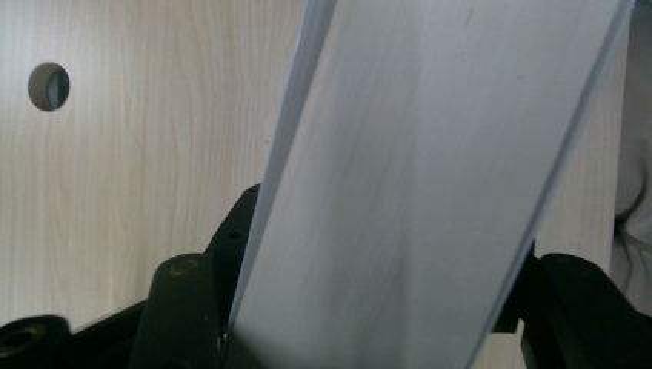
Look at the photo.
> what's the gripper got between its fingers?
it looks to be holding a long, pale grey, smooth slab-like object.
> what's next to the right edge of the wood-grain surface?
some dark cables are next to its right edge.
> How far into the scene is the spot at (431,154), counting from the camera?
It's roughly 61 millimeters from the lens.
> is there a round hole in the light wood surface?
yes, there is
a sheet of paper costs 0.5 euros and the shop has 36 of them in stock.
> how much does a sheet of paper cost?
a sheet of paper costs 0.5 euros.
